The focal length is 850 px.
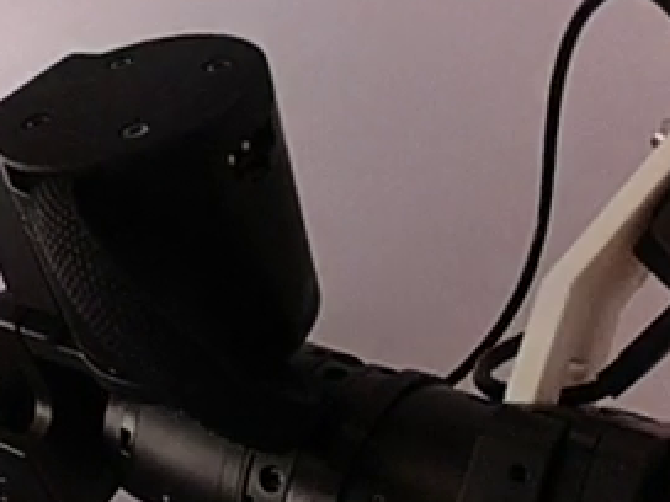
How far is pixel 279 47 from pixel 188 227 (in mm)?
431

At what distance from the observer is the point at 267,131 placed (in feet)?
0.524

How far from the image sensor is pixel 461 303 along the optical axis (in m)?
0.594

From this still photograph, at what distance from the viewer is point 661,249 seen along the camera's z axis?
0.161 m

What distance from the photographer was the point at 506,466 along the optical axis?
132mm

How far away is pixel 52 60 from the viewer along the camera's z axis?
1.915 ft

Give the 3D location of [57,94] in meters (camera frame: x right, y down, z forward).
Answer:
(-0.059, -0.033, 0.171)

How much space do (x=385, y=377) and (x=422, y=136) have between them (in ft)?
1.287

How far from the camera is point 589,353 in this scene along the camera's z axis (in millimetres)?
169

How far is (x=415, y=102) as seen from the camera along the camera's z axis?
560 mm

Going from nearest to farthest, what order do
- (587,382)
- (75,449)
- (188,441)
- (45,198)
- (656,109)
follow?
(45,198) → (587,382) → (188,441) → (75,449) → (656,109)

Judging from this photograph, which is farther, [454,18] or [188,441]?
[454,18]

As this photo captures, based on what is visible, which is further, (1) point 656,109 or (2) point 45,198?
(1) point 656,109

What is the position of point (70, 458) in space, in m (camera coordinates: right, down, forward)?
(-0.071, 0.055, 0.214)

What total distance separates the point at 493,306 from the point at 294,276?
433mm

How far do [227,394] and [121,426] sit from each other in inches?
1.87

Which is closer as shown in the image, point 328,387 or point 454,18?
point 328,387

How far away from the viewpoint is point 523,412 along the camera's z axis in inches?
5.31

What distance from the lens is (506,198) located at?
1.868 ft

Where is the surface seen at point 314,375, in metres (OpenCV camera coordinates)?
(-0.005, 0.028, 0.188)

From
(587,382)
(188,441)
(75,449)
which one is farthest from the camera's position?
(75,449)

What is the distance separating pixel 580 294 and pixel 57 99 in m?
0.113

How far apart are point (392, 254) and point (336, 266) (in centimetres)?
4.1
